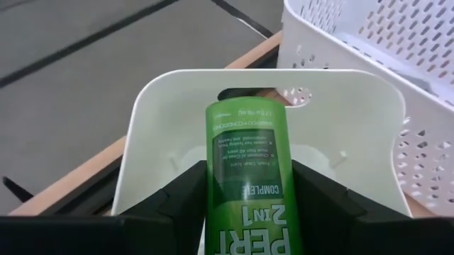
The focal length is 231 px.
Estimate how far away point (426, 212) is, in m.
0.160
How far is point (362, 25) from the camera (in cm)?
24.1
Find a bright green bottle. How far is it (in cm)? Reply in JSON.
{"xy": [247, 176], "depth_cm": 8.3}
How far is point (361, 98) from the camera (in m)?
0.127
